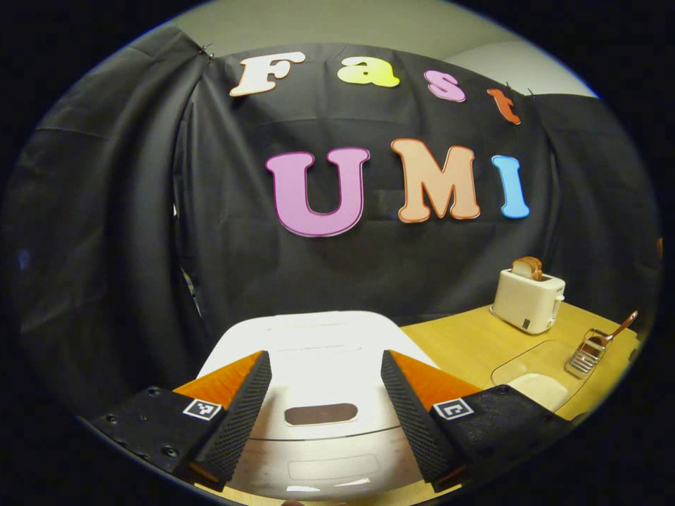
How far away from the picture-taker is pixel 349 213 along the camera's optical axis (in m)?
0.639

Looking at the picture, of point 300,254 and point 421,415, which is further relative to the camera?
point 300,254

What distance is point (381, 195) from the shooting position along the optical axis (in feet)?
2.075

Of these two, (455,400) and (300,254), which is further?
(300,254)

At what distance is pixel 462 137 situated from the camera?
24.11 inches

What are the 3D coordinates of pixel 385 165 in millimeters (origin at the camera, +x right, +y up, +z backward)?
(145, 295, -612)

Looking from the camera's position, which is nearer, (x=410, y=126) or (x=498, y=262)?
(x=410, y=126)

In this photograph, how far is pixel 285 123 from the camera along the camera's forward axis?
0.577 metres

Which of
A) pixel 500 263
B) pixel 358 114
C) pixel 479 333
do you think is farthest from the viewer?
pixel 500 263

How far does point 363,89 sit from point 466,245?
0.702m

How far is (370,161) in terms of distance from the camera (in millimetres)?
608

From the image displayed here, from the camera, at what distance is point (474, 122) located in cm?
60.2

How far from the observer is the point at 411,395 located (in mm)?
83

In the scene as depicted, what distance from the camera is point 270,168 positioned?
1.996ft

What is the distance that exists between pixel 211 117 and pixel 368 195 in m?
0.602

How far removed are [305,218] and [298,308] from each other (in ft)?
1.001

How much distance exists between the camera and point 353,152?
1.954 feet

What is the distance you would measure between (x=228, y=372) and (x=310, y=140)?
26.65 inches

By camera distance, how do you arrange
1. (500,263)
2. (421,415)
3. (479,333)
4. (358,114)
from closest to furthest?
(421,415), (479,333), (358,114), (500,263)

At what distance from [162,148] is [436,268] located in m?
0.946

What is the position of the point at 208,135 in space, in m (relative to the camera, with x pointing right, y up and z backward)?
(-0.390, 0.414, -0.519)

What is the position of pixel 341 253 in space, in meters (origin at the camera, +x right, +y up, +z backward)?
(0.012, -0.001, -0.660)

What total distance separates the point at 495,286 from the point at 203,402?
0.924m
